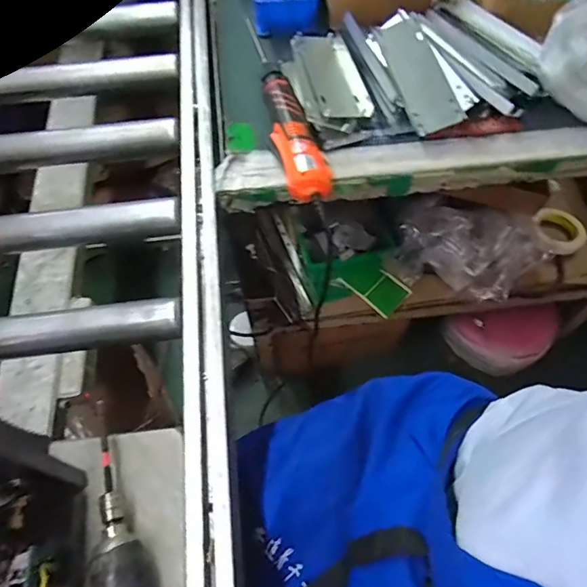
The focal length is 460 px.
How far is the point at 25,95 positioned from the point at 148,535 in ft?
2.372

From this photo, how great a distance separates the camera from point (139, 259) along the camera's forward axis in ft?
3.825

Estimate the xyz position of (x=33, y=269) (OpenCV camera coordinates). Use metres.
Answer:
(-0.453, -0.042, 0.796)

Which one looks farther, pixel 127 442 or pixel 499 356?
pixel 499 356

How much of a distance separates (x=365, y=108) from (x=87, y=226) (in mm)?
379

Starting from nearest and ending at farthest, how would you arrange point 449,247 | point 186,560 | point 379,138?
point 186,560, point 379,138, point 449,247

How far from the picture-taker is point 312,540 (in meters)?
0.493

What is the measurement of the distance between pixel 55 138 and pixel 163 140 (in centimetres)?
15.4

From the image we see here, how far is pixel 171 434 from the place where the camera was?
43.5 cm

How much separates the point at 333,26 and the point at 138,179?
84.1 centimetres

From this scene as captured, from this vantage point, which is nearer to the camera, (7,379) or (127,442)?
(127,442)

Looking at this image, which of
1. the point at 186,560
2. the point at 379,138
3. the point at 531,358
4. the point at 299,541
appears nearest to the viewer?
the point at 186,560

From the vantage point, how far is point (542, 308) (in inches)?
37.56

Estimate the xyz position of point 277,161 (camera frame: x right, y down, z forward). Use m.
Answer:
(-0.019, -0.160, 0.555)

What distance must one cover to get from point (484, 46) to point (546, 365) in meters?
0.717

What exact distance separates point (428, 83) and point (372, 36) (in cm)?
11.3

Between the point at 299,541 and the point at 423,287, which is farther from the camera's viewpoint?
the point at 423,287

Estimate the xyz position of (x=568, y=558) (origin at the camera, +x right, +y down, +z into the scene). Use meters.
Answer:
(0.099, 0.096, 0.165)

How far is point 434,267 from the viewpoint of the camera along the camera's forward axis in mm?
921

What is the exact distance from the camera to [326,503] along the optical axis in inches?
19.07

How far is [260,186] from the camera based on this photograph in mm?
552

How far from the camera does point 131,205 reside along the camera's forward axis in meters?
0.576

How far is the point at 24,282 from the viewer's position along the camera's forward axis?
78.6 cm
